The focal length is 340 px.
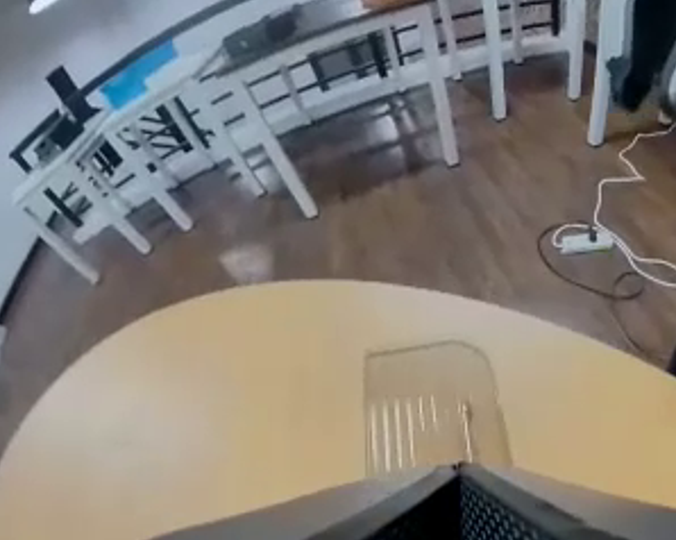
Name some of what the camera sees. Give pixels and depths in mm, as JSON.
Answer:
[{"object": "lid", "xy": [429, 400], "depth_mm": 203}]

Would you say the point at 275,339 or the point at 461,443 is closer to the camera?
the point at 461,443

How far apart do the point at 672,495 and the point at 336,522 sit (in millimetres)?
181

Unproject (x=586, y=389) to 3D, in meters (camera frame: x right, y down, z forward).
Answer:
(0.143, 0.073, 0.160)

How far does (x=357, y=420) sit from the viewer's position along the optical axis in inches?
8.49

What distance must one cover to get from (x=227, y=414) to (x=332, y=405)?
0.292 ft

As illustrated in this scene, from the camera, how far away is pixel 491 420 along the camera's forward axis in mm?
177

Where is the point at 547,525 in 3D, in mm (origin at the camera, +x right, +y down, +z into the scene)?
(40, 56, 52)

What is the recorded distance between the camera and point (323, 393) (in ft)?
0.788

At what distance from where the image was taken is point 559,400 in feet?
0.538

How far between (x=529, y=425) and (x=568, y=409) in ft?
0.084

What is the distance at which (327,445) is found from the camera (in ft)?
0.698

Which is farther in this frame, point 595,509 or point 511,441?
point 511,441

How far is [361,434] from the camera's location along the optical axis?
208 mm

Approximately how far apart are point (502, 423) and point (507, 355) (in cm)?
4.7

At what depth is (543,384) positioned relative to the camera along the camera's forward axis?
175 mm

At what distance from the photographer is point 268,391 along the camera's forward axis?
0.262 meters

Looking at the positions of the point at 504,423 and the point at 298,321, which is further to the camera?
the point at 298,321
